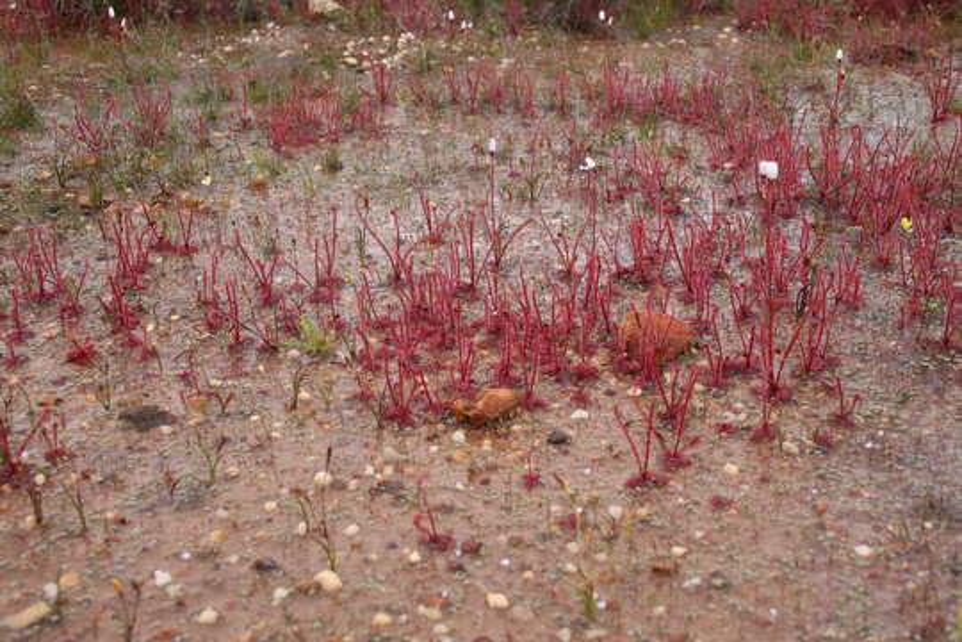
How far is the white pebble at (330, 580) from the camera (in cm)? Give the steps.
Opposite edges: (314, 580), (341, 580)
Real span ≈ 9.6 cm
Span in pixels = 341 - 314 = 27 px
Focal length ≈ 930 px
Depth = focal length × real span / span in pixels = 930 × 9.6 / 27 = 330.7 cm
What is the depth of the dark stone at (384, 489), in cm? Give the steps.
Opposite edges: (370, 487), (405, 488)
Real span ≈ 14.1 cm
Span in pixels = √((405 - 370)² + (488 - 487)²) = 35 px
Depth = focal length × real span / span in pixels = 930 × 14.1 / 35 = 374.7 cm
